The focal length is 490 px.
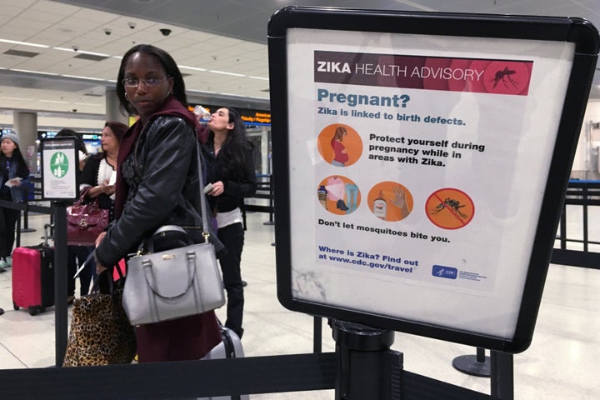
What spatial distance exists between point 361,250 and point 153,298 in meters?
0.97

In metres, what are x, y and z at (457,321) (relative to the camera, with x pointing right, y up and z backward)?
(0.23, -0.17, -0.71)

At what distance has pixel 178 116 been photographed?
5.57 feet

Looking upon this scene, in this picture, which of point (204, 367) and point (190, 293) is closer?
point (204, 367)

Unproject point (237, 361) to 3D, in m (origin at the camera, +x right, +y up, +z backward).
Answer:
(-0.11, -0.27, -0.84)

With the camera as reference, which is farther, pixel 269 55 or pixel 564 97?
pixel 269 55

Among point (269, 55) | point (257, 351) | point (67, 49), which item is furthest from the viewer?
point (67, 49)

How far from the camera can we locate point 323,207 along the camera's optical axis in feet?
2.49

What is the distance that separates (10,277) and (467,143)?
5480mm

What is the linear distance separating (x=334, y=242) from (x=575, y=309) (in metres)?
3.75

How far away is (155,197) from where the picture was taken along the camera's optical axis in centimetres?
159

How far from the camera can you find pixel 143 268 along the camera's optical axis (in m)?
1.53

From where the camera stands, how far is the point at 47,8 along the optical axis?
25.7 feet

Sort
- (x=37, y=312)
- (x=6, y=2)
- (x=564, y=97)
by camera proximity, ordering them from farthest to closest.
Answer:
(x=6, y=2) → (x=37, y=312) → (x=564, y=97)

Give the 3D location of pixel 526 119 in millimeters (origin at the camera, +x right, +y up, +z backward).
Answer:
(291, 103, -635)

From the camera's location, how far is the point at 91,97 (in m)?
17.2

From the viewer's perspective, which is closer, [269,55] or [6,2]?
[269,55]

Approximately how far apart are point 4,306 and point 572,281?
507 cm

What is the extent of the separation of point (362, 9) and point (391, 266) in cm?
37

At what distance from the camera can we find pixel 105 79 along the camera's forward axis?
14.2 metres

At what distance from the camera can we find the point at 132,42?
10172 millimetres

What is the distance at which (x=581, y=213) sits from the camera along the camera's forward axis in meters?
11.7

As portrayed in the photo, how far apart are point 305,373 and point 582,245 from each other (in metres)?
7.18
